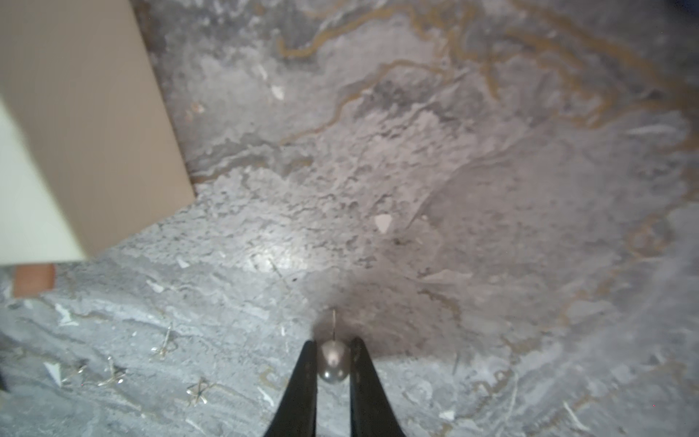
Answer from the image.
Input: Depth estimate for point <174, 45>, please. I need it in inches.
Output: Somewhere near 2.7in.
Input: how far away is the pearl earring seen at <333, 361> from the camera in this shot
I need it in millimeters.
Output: I'd estimate 88mm.
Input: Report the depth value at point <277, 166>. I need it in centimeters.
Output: It's 7.7cm away.
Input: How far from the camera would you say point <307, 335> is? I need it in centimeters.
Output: Roughly 10.0cm from the viewpoint.
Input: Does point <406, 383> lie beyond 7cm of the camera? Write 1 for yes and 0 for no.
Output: 1
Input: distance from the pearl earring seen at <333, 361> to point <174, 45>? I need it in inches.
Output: Somewhere around 4.2in.
